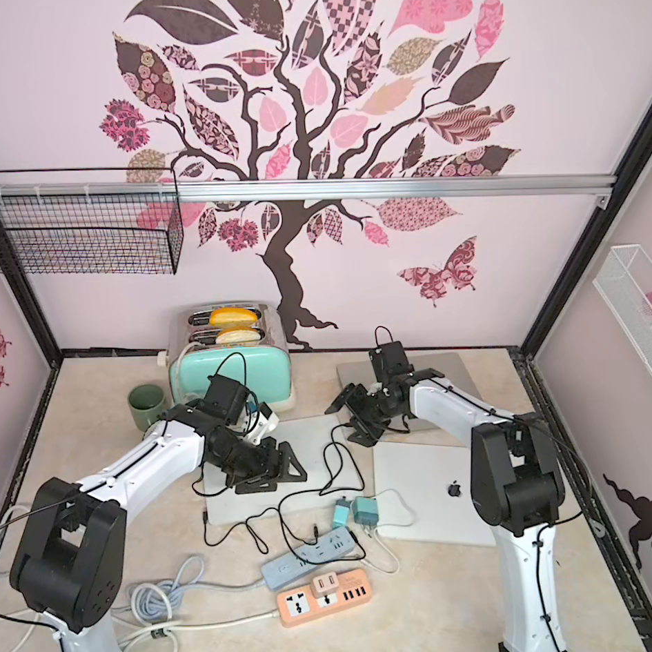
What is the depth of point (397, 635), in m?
0.821
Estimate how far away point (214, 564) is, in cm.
90.4
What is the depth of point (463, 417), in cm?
67.3
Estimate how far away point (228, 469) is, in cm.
77.3
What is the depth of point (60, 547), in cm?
50.9
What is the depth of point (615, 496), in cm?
99.1
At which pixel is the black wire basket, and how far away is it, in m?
(127, 217), 0.952 m
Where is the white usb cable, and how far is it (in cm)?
(415, 519), 92.5 cm
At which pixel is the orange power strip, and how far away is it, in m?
(296, 606), 0.825 m
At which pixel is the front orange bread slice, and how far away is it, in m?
(226, 337), 0.996 m
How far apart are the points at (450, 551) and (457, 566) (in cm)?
2.6
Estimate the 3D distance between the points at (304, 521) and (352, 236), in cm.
59.0
